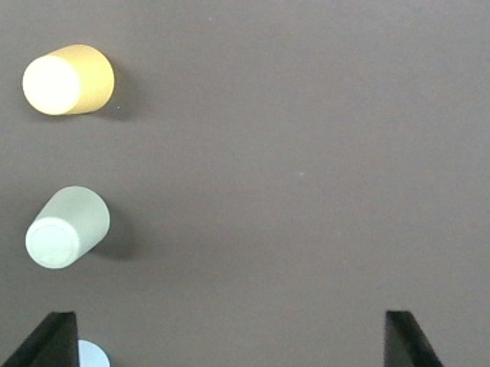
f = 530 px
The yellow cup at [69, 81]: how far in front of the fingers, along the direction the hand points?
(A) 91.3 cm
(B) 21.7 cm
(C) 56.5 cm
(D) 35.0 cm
(D)

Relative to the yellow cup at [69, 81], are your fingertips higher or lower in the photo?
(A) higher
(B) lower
(B)

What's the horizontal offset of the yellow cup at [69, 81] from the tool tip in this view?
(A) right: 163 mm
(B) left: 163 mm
(B)

